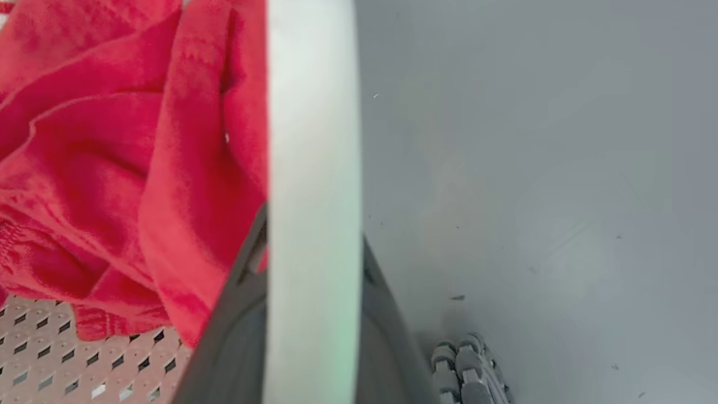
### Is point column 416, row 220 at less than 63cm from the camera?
yes

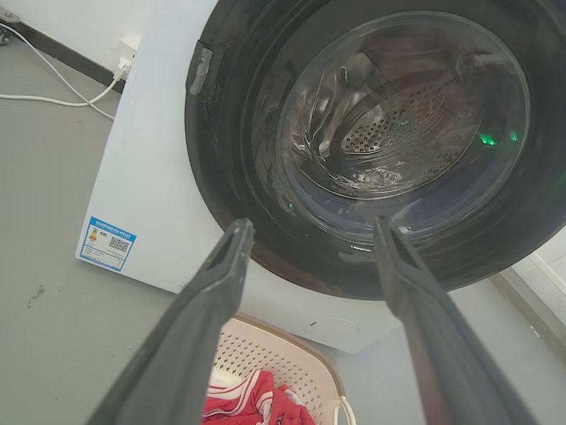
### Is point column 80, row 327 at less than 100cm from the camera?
yes

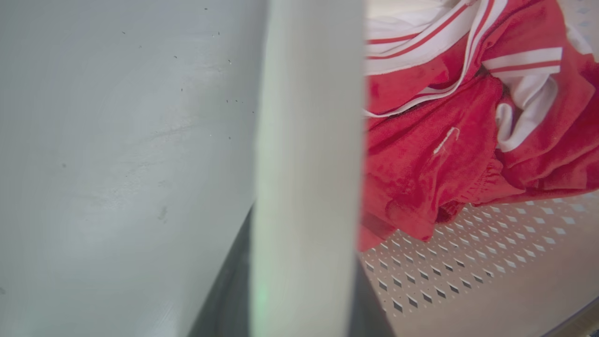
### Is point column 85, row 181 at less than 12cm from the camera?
no

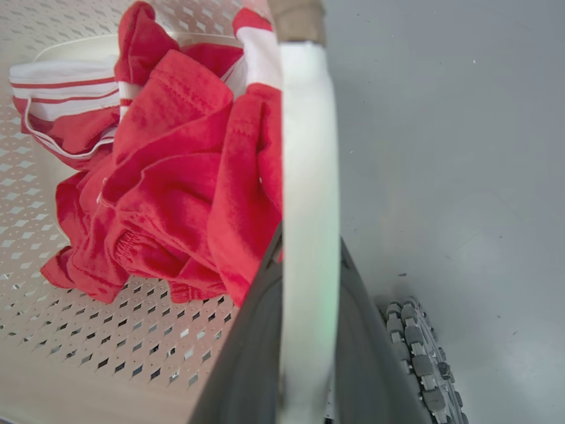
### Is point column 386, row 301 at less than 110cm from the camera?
yes

